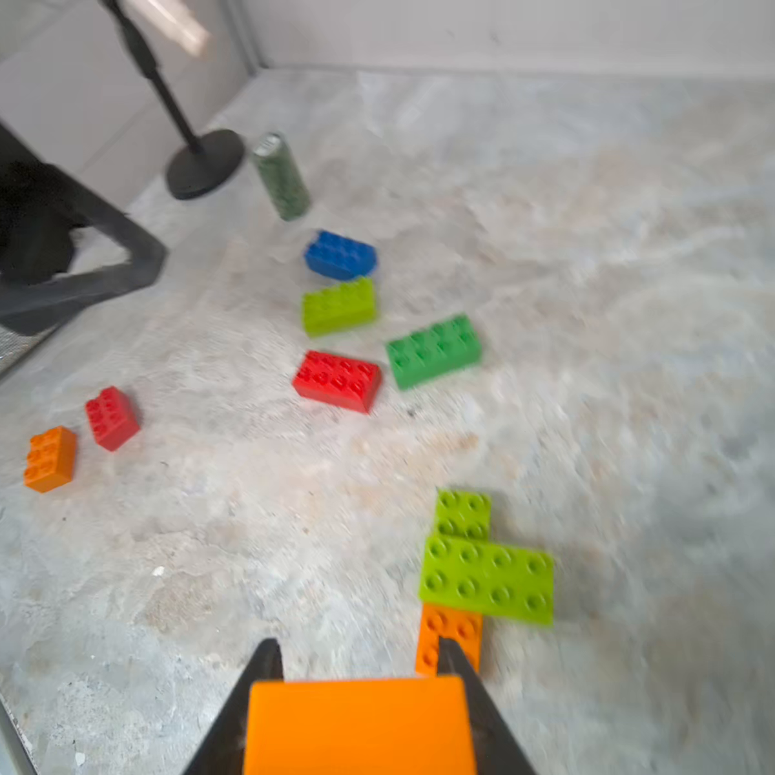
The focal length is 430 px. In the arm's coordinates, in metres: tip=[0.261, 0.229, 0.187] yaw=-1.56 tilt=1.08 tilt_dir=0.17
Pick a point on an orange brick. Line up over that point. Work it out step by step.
Orange brick: at (359, 729)
Spot straight below the gripper: (450, 698)
Offset right in the image ≈ 0.008 m, after correcting for the viewing angle (in raw pixels, the point is left of the landing spot)
Offset up in the image ≈ -0.012 m
Image right, in the arm's axes = (cos(yaw), sin(yaw)) = (cos(-1.56), sin(-1.56)) = (0.011, -1.000)
Image up, in the arm's axes = (-sin(yaw), cos(yaw)) = (1.000, 0.011)
Move = offset right × image right + offset up × image up = 0.008 × (0.011, -1.000) + (-0.012) × (1.000, 0.011) = (-0.012, -0.008) m
Target = tip + move = (0.261, 0.229) + (-0.012, -0.008) = (0.249, 0.221) m
Length of the move = √((-0.012)² + (-0.008)²) = 0.014 m
Lined up before the move (within 0.02 m)? 0.014 < 0.02, so yes
